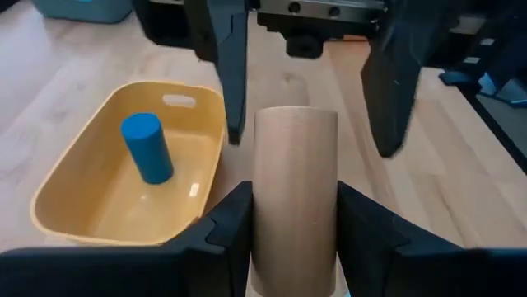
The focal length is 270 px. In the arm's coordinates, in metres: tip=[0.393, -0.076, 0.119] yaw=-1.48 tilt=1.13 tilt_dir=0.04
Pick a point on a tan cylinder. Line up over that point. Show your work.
Tan cylinder: at (295, 194)
Going straight down, the gripper lands at: (290, 198)
Offset right in the picture ~ -0.003 m
Offset up in the picture ~ -0.015 m
Picture right, in the arm's axes = (cos(yaw), sin(yaw)) = (cos(-1.48), sin(-1.48)) = (0.091, -0.996)
Picture up, in the arm's axes = (-sin(yaw), cos(yaw)) = (0.996, 0.091)
Move = offset right * picture right + offset up * picture up = -0.003 * (0.091, -0.996) + (-0.015) * (0.996, 0.091) = (-0.015, 0.002) m
Target = tip + move = (0.393, -0.076) + (-0.015, 0.002) = (0.378, -0.074) m
Distance to move = sqrt((-0.015)**2 + 0.002**2) = 0.015 m
Lined up before moving (within 0.02 m)? 0.015 < 0.02, so yes
